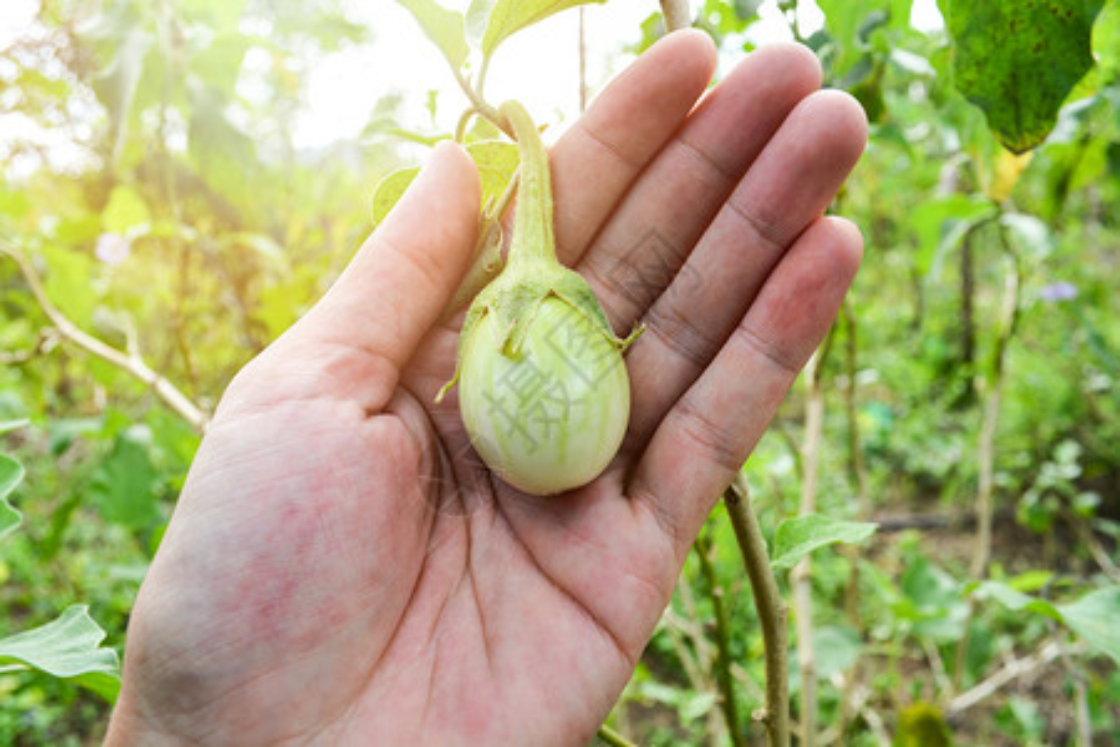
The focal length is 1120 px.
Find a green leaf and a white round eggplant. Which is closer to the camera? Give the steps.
Green leaf: pixel (486, 165), depth ≈ 24.0 cm
White round eggplant: pixel (546, 399), depth ≈ 20.9 cm
Compare the depths: 20.9 < 24.0
Closer to the camera: white round eggplant
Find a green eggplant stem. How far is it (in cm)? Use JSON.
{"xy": [531, 192], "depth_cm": 22.4}
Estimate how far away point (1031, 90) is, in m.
0.188
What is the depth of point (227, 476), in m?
0.210
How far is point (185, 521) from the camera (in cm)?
20.7
